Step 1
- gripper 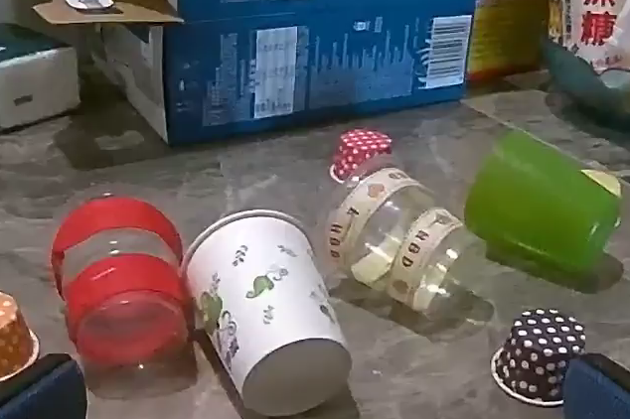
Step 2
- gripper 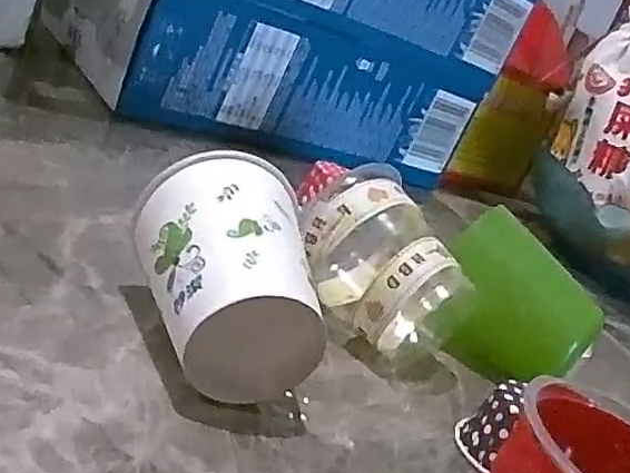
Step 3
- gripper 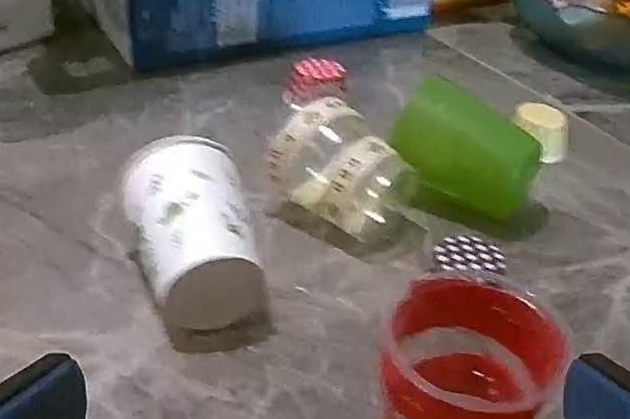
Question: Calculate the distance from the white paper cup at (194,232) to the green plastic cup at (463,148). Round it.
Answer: 0.18 metres.

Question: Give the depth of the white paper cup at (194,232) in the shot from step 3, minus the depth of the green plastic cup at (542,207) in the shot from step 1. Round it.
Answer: -0.07 metres.

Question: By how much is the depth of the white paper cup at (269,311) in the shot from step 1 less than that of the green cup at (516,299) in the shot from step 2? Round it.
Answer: 0.09 metres.

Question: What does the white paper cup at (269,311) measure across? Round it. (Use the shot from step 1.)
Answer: 0.06 metres.

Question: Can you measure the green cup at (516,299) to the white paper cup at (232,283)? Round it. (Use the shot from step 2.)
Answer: 0.18 metres.

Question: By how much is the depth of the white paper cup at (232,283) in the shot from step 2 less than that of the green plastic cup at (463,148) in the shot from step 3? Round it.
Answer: 0.16 metres.

